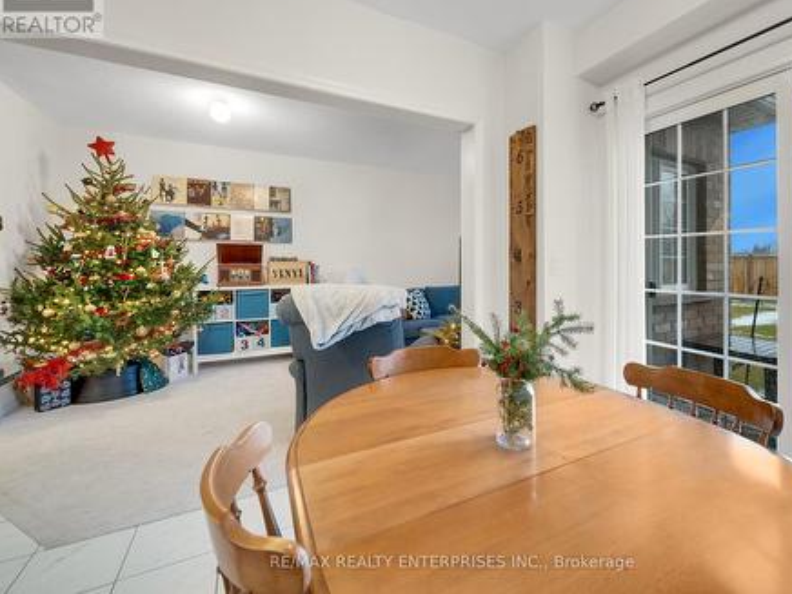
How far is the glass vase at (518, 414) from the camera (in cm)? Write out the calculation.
Opposite edges: (519, 380), (515, 450)
Actual span ≈ 16.8 cm
Span in the image = sqrt((519 - 515)^2 + (450 - 380)^2) = 70 px
Focal length ≈ 390 px
Depth = focal length * actual span / span in the image = 390 * 16.8 / 70 = 93.6 cm
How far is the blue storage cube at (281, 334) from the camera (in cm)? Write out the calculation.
Opposite edges: (277, 319), (277, 347)
Actual span ≈ 34.4 cm
Span in the image = 347 - 319 = 28 px
Depth = focal length * actual span / span in the image = 390 * 34.4 / 28 = 479.1 cm
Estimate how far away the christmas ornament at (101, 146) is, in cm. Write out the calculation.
Opposite edges: (88, 148), (115, 148)
Actual span ≈ 23.5 cm
Span in the image = 115 - 88 = 27 px
Depth = focal length * actual span / span in the image = 390 * 23.5 / 27 = 339.4 cm
